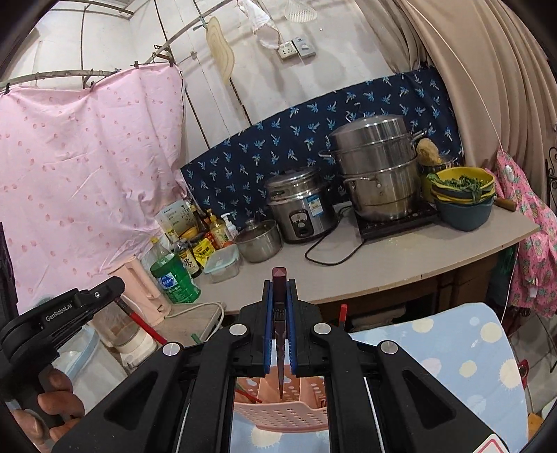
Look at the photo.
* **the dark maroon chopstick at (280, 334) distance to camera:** 4.6 inches
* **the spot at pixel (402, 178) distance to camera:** 21.9 inches
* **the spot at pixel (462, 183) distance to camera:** 17.0 inches
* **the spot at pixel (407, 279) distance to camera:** 17.8 inches
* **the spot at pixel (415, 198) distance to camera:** 23.7 inches
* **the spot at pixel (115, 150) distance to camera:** 28.8 inches
